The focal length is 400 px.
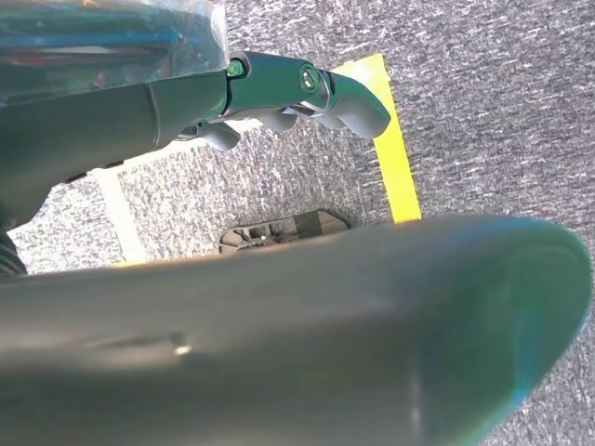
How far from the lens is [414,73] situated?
51.3 centimetres

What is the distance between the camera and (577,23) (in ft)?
1.54

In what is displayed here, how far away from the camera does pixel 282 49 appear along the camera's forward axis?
535 millimetres

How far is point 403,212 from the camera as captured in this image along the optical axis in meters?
0.56

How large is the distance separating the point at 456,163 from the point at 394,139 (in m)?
0.09

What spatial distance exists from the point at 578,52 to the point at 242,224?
0.47 m

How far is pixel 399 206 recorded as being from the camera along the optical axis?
55.6 cm

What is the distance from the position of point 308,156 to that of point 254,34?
0.18m

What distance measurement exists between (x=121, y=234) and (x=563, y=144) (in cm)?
64.6

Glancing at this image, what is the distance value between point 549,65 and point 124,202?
0.62 meters

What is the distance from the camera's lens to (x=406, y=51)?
0.51m

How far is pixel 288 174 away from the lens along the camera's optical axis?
0.57 metres

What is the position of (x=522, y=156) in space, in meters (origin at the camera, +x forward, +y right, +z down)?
(0.511, 0.281, -0.083)

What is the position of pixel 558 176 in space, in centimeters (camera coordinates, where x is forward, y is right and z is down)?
(50.8, 32.2, -5.8)

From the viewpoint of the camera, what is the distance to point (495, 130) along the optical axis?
510mm

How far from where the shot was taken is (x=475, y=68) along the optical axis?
1.636ft

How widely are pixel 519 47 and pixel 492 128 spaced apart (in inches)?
3.77

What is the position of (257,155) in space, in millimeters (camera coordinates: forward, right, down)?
(577, -57, -97)
